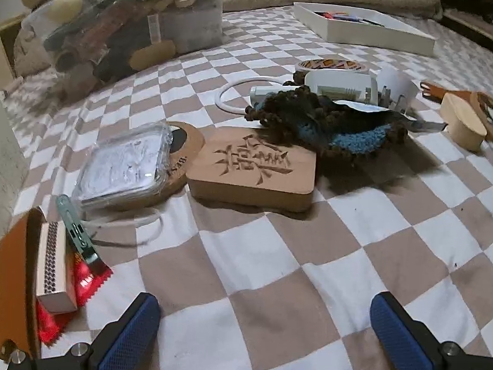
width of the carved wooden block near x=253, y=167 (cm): 7.5
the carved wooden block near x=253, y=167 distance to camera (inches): 5.8
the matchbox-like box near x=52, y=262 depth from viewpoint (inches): 4.0
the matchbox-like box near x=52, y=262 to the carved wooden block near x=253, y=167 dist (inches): 5.1
